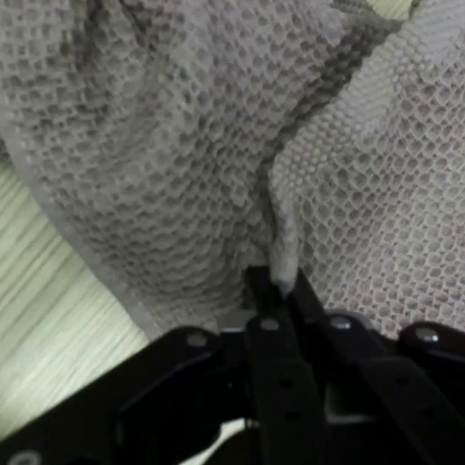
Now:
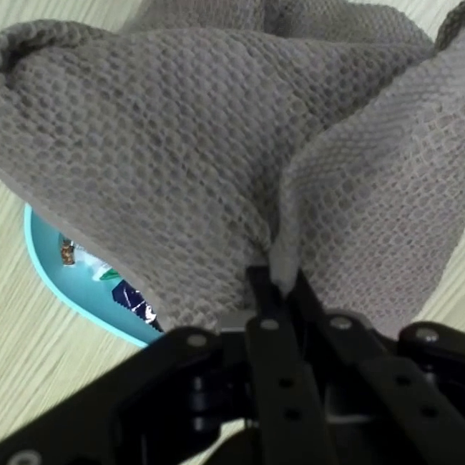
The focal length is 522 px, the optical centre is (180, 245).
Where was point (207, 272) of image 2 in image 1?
moved
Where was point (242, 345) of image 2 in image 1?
on the gripper
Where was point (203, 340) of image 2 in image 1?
on the gripper
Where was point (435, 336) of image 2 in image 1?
on the gripper
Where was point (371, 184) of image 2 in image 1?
moved
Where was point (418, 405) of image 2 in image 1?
on the gripper
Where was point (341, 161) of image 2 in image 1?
moved
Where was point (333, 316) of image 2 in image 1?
on the gripper
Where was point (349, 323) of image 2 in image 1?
on the gripper
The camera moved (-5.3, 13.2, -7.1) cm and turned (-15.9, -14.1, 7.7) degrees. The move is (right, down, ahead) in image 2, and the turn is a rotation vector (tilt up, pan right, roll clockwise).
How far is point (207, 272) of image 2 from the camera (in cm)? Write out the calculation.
Same point in image 1: it moved, so can't triangulate
Depth by eye ≈ 16.3 cm
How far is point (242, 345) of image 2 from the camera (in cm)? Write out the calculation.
Same point in image 1: it moves with the camera, so can't triangulate
Depth by eye ≈ 12.3 cm
